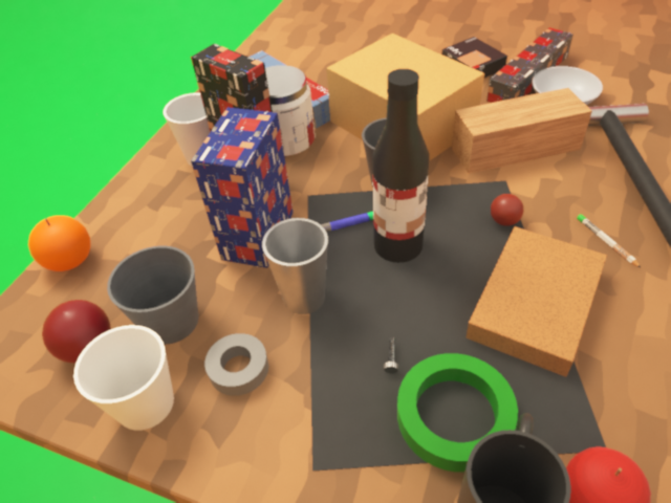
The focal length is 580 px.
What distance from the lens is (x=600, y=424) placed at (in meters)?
0.548

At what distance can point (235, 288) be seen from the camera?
27.07 inches

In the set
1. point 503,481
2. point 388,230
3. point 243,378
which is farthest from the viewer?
point 388,230

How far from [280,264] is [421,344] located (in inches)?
6.85

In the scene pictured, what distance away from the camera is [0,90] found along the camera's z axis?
249.3 cm

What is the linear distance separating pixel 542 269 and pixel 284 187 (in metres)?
0.317

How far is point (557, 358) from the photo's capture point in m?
0.570

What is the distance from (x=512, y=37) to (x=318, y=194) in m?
0.526

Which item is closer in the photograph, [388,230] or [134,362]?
[134,362]

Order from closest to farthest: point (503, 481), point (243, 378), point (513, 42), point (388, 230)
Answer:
point (503, 481), point (243, 378), point (388, 230), point (513, 42)

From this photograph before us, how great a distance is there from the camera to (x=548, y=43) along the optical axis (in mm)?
946

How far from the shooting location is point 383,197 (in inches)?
24.86

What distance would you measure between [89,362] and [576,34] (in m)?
0.961

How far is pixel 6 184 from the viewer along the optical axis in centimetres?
205.2

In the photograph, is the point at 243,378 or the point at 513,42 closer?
the point at 243,378

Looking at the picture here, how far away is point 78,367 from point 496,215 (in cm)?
49.0

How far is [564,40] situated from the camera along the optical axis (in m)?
0.950

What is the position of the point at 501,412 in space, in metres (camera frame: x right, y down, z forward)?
(0.153, 0.148, 0.536)

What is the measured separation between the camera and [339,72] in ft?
2.706

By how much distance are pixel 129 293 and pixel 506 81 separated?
24.43 inches

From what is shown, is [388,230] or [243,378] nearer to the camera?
[243,378]

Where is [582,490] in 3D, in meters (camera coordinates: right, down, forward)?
(0.195, 0.190, 0.461)

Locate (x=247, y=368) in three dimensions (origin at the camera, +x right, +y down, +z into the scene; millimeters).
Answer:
(-89, 119, 591)
